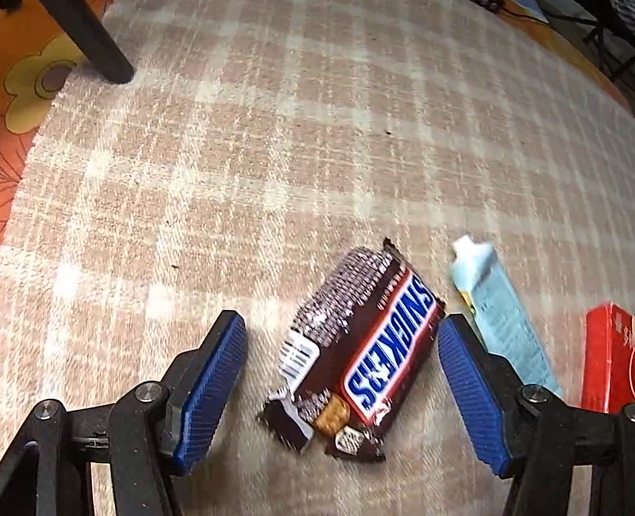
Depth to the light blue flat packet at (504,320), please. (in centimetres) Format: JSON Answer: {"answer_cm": 15.4}
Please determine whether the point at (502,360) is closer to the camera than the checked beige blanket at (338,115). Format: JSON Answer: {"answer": true}
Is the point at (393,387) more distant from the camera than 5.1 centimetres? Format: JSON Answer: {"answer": true}
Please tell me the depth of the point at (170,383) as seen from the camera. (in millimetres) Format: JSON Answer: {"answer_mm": 84}
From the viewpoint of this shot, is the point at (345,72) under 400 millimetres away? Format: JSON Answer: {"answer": true}
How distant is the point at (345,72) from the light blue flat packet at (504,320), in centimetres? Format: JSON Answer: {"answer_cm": 14.9}
